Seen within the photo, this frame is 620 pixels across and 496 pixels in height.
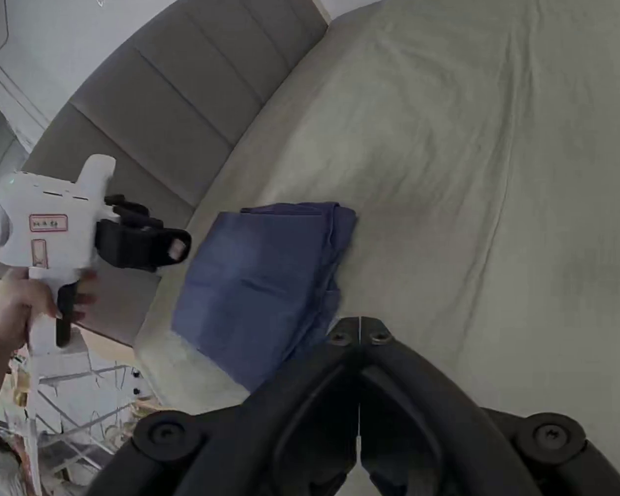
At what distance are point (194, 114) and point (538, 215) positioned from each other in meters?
0.614

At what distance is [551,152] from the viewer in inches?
7.17

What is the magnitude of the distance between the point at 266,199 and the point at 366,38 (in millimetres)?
466

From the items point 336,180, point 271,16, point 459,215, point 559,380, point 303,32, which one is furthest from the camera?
point 303,32

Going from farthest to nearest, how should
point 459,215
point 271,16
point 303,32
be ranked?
point 303,32 > point 271,16 > point 459,215

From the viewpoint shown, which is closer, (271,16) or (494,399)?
(494,399)

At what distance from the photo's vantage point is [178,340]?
0.412m

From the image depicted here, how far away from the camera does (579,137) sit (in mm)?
165

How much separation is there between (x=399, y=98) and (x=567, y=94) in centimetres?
23.0

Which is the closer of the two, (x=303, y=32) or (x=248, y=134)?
(x=248, y=134)

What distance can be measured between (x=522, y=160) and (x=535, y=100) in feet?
0.315

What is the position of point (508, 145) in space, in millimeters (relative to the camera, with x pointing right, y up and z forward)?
(194, 97, 214)

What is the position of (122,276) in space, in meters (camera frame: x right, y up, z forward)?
(-0.370, -0.068, 0.482)

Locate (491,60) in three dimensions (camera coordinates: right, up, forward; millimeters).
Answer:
(245, 257, 269)

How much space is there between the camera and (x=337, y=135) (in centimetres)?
38.6

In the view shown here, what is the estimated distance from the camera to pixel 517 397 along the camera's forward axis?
0.461 ft

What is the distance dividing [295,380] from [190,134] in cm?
57.9

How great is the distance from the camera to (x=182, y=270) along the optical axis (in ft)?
1.626

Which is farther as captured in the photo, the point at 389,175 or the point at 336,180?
the point at 336,180

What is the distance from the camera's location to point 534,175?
188 mm

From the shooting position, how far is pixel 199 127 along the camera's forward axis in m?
0.537

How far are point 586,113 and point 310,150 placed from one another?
375 millimetres

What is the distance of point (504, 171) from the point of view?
0.209 m
